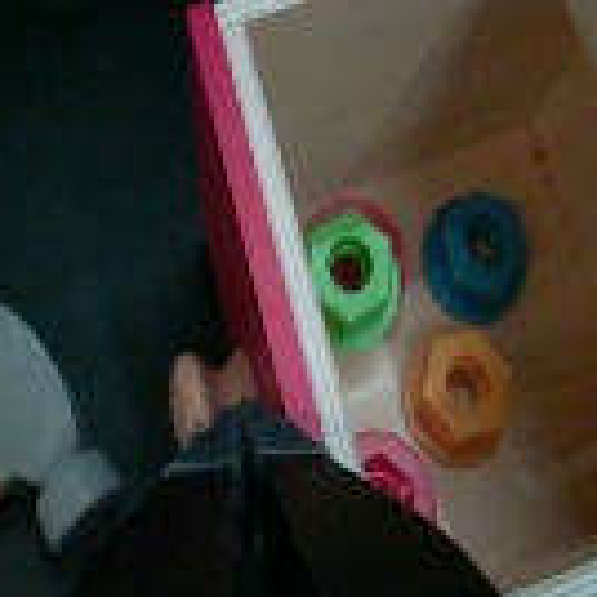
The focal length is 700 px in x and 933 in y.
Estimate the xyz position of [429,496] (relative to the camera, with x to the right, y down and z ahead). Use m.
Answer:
(0.037, 0.043, 0.204)

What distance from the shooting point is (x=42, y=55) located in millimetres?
251

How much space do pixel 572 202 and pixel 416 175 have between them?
0.05 meters

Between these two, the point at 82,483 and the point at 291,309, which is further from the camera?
the point at 82,483

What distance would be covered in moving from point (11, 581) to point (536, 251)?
0.18 m

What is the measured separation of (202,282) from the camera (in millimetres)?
235

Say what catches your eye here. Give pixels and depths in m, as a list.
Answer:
- drawer [594,389]: 0.231 m

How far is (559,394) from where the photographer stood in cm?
22.9

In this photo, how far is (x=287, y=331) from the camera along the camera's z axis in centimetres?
13.8

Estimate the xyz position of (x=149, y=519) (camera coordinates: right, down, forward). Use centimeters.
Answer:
(-2.1, 2.3, 9.4)

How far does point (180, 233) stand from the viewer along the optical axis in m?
0.24

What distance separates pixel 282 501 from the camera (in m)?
0.10

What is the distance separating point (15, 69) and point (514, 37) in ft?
0.55

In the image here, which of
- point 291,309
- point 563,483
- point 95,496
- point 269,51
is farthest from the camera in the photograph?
point 563,483

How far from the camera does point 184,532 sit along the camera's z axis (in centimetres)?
9.2

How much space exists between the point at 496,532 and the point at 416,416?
0.04 meters

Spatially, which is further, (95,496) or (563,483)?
(563,483)

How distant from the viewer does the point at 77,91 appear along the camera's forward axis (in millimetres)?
249
